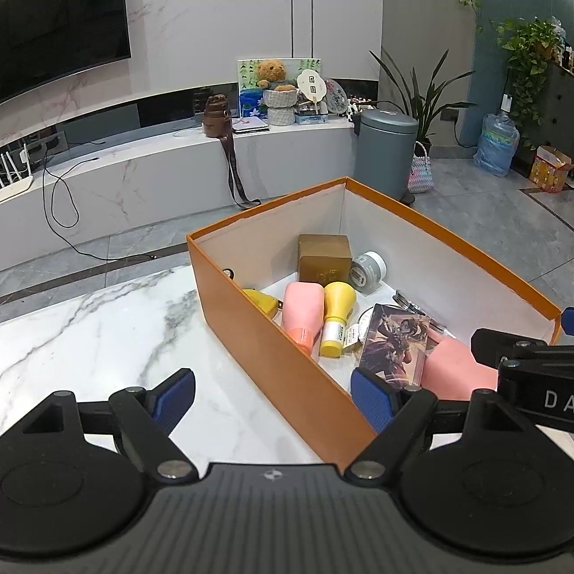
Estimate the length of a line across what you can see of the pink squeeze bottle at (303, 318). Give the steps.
Real size ≈ 4.1 cm
Endpoints: (281, 316), (322, 320)
Apparent size = √((322 − 281)² + (320 − 316)²) = 41 px
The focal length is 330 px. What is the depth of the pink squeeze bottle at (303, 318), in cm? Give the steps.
Depth = focal length × real size ÷ apparent size = 330 × 4.1 ÷ 41 = 33.0 cm
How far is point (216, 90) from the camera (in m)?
1.267
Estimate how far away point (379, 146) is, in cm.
117.8
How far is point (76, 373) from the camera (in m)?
0.317
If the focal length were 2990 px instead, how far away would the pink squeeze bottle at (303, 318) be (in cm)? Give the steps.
Depth = focal length × real size ÷ apparent size = 2990 × 4.1 ÷ 41 = 299.0 cm
